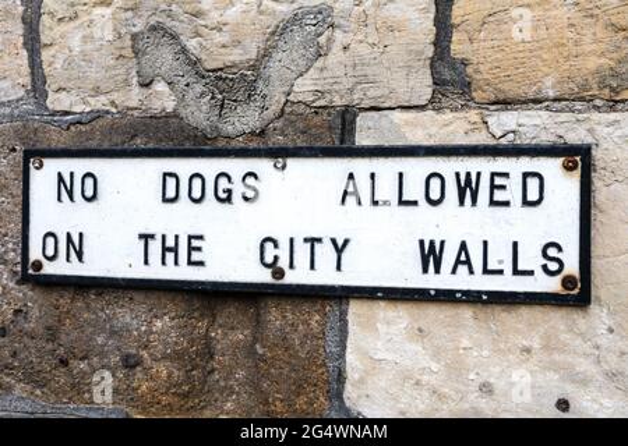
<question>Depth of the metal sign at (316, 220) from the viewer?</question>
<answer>1066 mm</answer>
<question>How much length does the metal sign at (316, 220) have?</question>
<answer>510 mm</answer>
